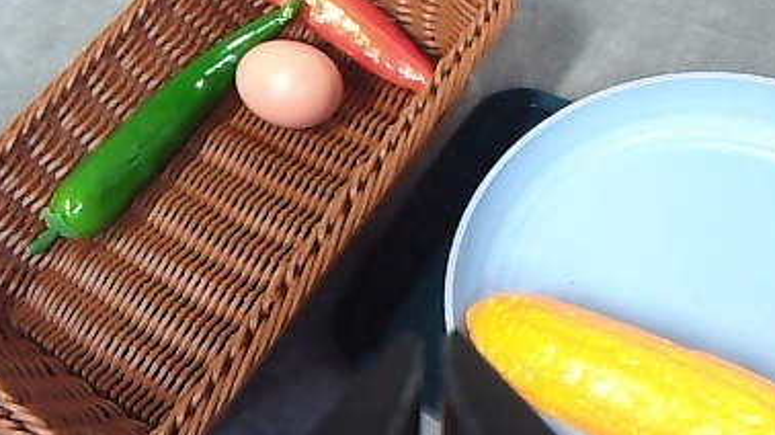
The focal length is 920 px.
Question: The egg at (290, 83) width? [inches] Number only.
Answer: 2.1

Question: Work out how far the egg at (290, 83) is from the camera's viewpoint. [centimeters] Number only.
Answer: 45.8

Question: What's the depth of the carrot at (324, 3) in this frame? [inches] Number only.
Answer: 18.9

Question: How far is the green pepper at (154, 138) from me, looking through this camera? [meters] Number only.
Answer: 0.470

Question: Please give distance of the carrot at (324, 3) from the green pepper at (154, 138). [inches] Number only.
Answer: 4.4

